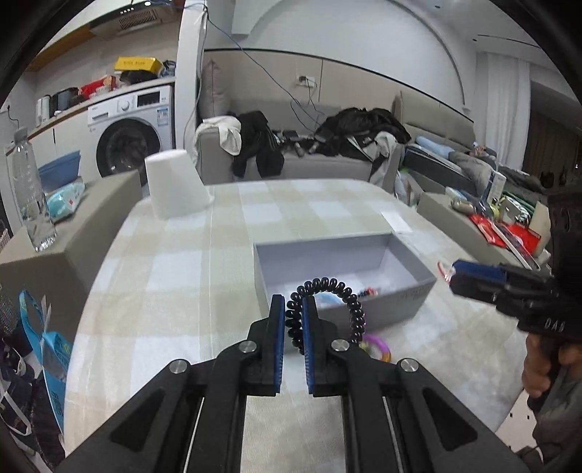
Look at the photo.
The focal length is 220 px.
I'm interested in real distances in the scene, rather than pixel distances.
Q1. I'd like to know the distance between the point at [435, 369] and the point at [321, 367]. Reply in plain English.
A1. The segment joining the point at [435, 369] and the point at [321, 367] has a length of 19.6 cm.

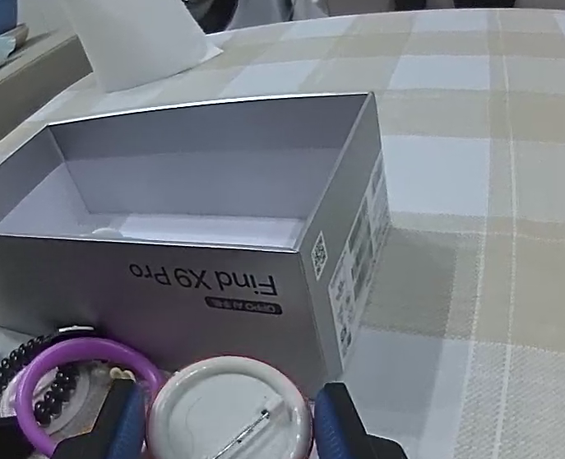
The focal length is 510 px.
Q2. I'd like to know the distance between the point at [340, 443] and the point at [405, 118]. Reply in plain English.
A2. The segment joining the point at [340, 443] and the point at [405, 118] has a length of 25.4 cm.

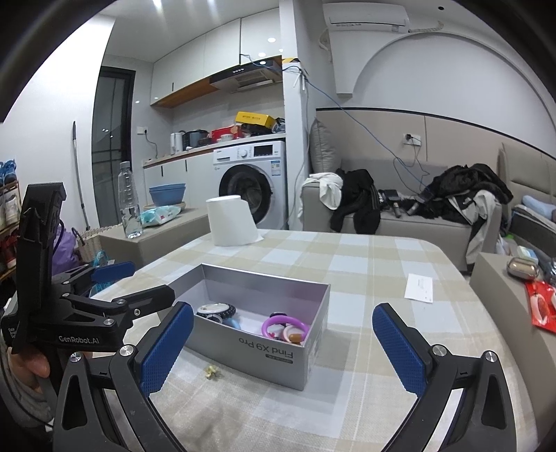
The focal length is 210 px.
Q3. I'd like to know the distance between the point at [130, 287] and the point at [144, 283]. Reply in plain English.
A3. The segment joining the point at [130, 287] and the point at [144, 283] has a length of 3.4 cm.

